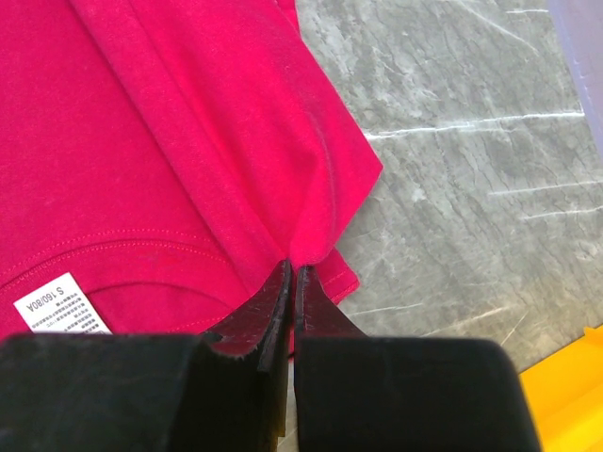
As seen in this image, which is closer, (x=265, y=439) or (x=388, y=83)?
(x=265, y=439)

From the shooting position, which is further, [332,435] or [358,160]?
[358,160]

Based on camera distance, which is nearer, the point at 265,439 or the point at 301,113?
the point at 265,439

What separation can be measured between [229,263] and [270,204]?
0.118 feet

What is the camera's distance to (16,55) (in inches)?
6.23

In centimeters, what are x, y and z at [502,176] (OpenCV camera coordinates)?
(11.6, -2.8, 22.1)

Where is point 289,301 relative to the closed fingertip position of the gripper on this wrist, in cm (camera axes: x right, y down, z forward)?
(0.0, 0.3, -4.6)

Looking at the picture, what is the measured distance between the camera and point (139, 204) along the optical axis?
0.557ft

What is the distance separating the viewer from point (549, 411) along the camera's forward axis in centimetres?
17.5

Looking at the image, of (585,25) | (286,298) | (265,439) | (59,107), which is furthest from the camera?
(585,25)

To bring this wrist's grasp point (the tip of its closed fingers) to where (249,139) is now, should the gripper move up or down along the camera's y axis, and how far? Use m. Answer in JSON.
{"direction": "up", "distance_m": 0.056}

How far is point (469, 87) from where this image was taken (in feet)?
0.708

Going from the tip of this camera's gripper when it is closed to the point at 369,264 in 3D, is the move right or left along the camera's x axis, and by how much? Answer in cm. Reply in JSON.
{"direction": "right", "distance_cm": 3.8}

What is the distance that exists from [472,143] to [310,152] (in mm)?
109

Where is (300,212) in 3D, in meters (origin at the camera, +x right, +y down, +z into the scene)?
(-0.004, -0.005, 0.167)

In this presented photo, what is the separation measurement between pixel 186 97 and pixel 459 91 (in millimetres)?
152

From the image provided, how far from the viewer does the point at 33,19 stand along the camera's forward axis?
6.30 inches

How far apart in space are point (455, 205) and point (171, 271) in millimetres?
157

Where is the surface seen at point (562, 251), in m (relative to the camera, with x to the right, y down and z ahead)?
(0.159, 0.018, 0.231)

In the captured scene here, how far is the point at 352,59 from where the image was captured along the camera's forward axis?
0.198 meters

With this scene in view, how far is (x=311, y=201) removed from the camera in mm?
164

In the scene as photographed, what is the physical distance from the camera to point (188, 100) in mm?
167

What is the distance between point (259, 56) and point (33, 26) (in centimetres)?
9.9

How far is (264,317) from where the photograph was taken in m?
0.088

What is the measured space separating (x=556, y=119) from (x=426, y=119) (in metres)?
0.092

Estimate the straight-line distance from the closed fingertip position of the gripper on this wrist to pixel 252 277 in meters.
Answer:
0.032

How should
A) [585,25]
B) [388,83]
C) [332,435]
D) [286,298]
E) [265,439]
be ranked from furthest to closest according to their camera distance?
[585,25], [388,83], [286,298], [265,439], [332,435]
